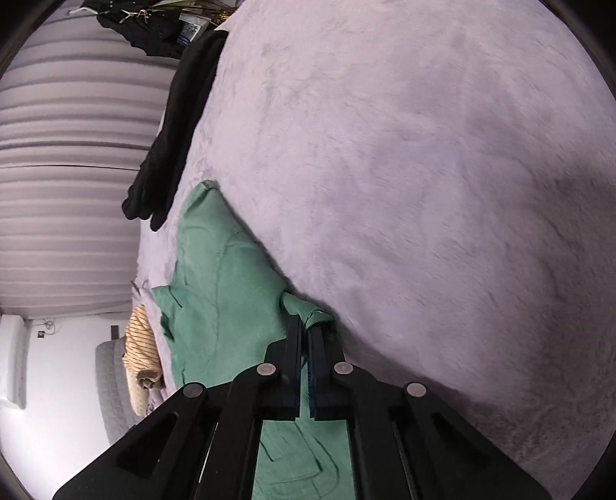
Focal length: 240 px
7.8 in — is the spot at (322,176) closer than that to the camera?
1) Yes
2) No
1
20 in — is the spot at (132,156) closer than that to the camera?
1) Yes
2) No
2
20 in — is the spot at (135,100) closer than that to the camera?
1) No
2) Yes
1
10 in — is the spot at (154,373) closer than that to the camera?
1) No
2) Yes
1
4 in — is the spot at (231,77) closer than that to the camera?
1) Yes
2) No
2
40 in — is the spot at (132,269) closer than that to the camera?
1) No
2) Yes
1
